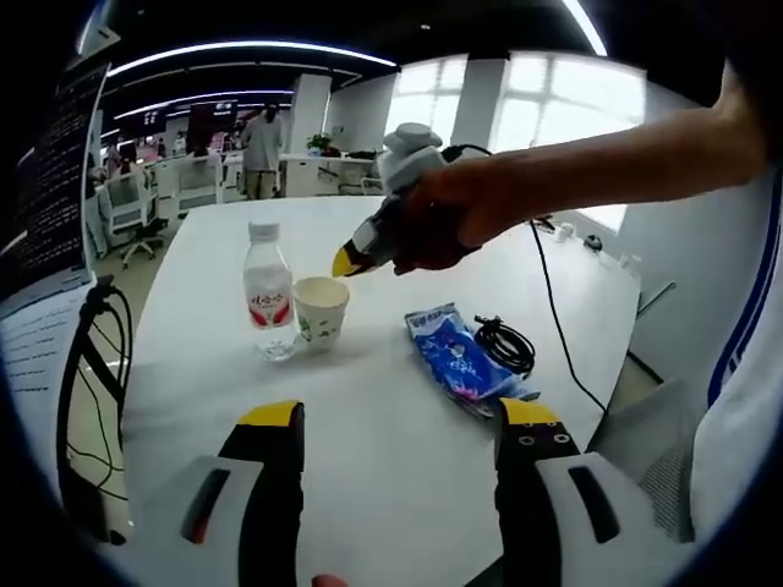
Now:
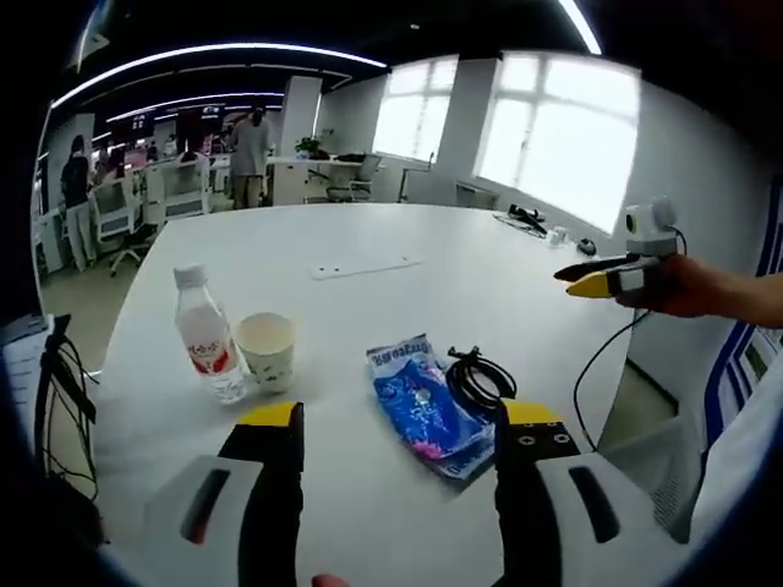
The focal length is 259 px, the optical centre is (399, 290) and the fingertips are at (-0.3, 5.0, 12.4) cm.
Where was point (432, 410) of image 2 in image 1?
[466, 362]
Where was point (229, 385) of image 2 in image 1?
[279, 344]
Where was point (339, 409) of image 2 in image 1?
[382, 364]
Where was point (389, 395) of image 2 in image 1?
[429, 349]
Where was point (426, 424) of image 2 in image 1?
[462, 374]
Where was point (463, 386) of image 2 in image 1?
[489, 347]
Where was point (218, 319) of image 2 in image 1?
[285, 272]
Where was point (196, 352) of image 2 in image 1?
[260, 303]
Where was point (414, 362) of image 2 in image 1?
[449, 321]
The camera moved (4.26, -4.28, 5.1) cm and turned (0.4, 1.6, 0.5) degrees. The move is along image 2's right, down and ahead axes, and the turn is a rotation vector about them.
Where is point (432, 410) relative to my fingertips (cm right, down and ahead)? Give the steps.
Same point in image 1: (466, 362)
Lens distortion: too large to triangulate
Depth ≈ 27.3 cm
Right of the camera ≈ 3.8 cm
Down from the camera ≈ 13.7 cm
From the fingertips = (right, down, depth) - fingertips = (3.8, 13.7, 27.3) - (-0.3, 5.0, 12.4) = (4.1, 8.7, 14.9) cm
Between the fingers? no
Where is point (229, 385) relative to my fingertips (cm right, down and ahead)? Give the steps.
Same point in image 1: (279, 344)
Lens distortion: too large to triangulate
Depth ≈ 22.6 cm
Right of the camera ≈ -18.7 cm
Down from the camera ≈ 10.5 cm
From the fingertips = (right, down, depth) - fingertips = (-18.7, 10.5, 22.6) - (-0.3, 5.0, 12.4) = (-18.4, 5.5, 10.2) cm
Between the fingers? no
